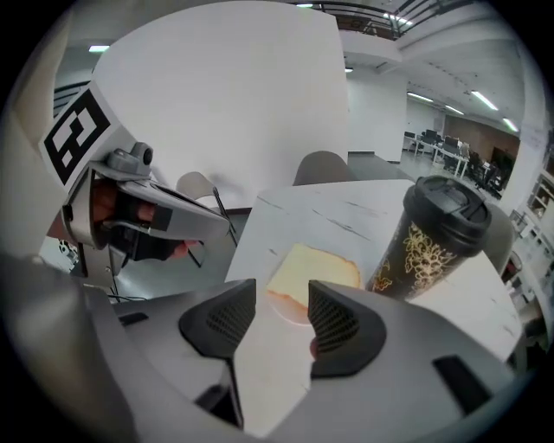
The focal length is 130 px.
Given the surface at (355, 128) and the plate seen at (285, 307), the farther one from the lens is the surface at (355, 128).
Looking through the camera, the surface at (271, 246) is about three hundred three millimetres away.
Along the camera's viewing axis, the surface at (209, 248) is one thousand three hundred one millimetres out.
As far as I can tell, the surface at (268, 225) is three hundred sixty-four millimetres from the camera.
A string stretched from the surface at (215, 119) to the surface at (355, 128) would measure three thousand six hundred ninety-four millimetres.
In the real scene, the plate seen at (285, 307) and the surface at (268, 225) are separated by two hundred twenty millimetres, point to point.
Measured from the camera, the surface at (215, 119) is nine hundred seventy-eight millimetres away.
